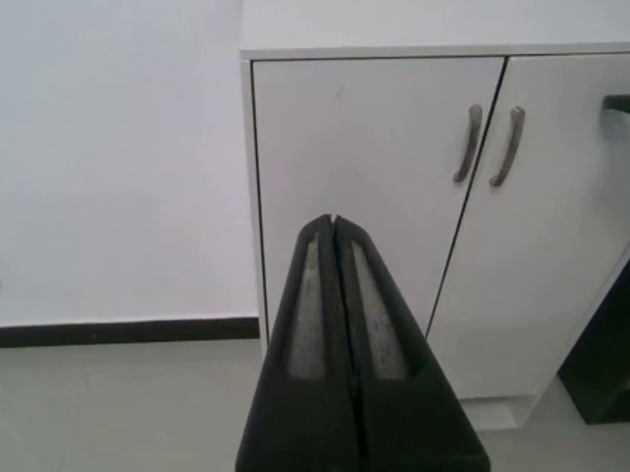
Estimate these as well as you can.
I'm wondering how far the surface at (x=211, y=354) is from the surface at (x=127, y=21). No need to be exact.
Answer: 26 inches
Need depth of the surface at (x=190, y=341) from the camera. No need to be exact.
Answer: 40 inches
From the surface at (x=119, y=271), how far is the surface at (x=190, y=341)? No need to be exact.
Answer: 9 inches
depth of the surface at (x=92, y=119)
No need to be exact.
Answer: 27 inches
